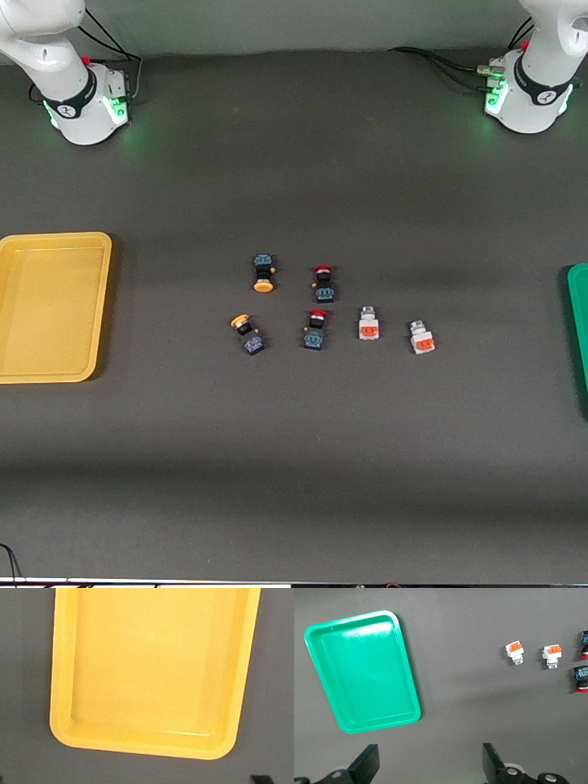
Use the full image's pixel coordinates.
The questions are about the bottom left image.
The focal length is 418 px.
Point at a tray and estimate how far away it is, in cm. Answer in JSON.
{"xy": [154, 642], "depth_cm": 58.4}
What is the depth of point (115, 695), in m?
0.60
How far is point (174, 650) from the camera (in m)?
0.59
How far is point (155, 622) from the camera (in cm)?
57.7
